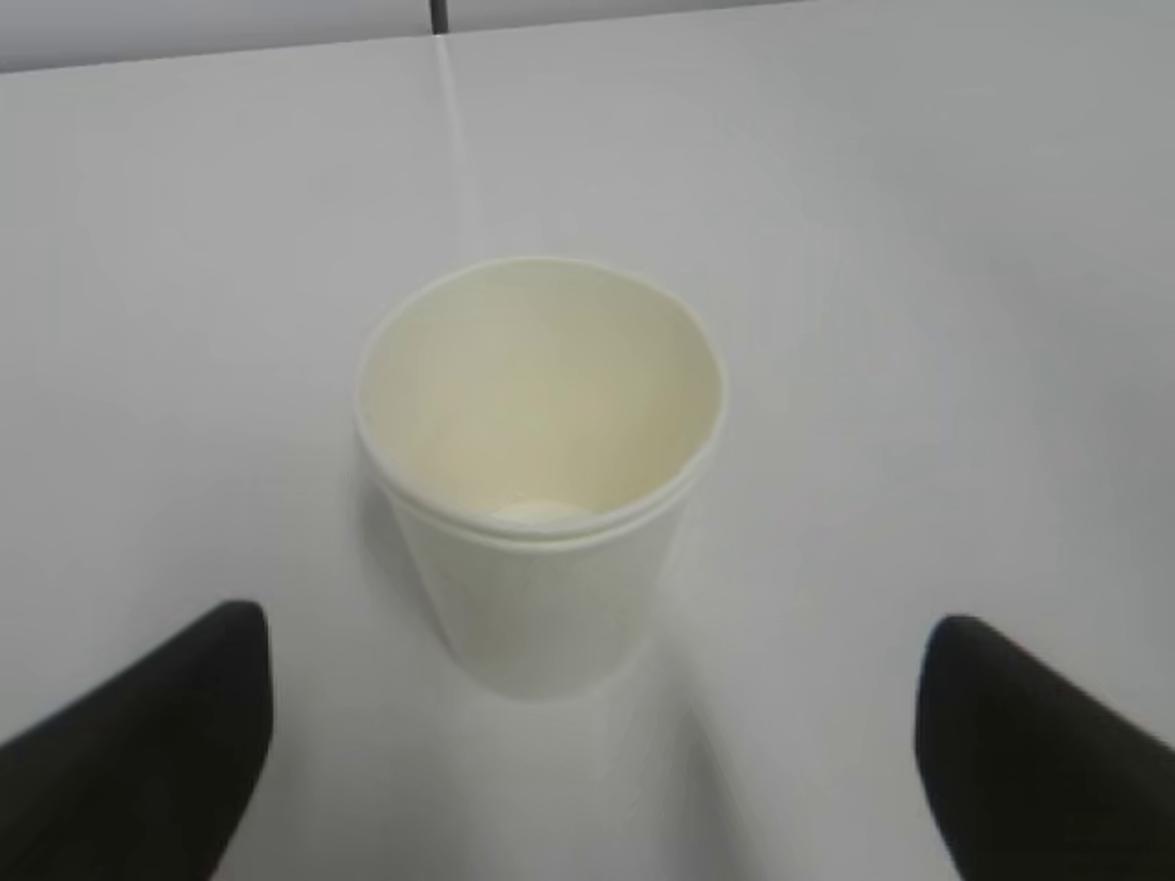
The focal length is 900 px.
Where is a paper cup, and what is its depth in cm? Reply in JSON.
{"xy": [540, 399], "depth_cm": 21.3}
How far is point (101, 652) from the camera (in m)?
0.21
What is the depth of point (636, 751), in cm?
19.9
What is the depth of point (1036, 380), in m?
0.28
